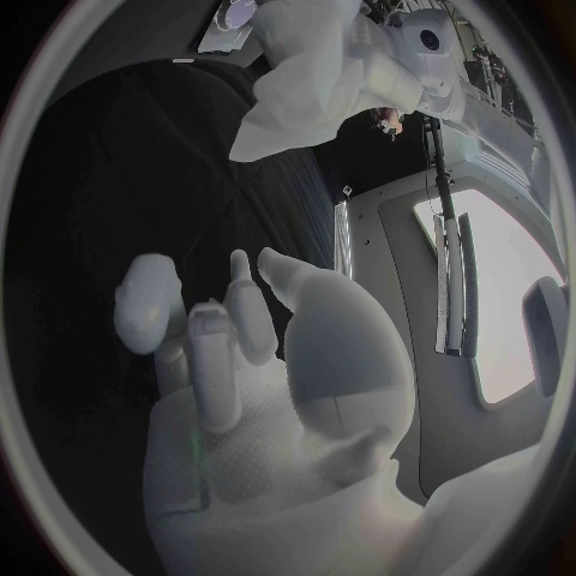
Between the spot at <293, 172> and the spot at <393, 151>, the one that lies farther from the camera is the spot at <393, 151>.
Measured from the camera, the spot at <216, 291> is 0.53 m away.
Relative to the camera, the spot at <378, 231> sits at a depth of 1.83 m.
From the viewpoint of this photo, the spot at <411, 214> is 1.69 m away.
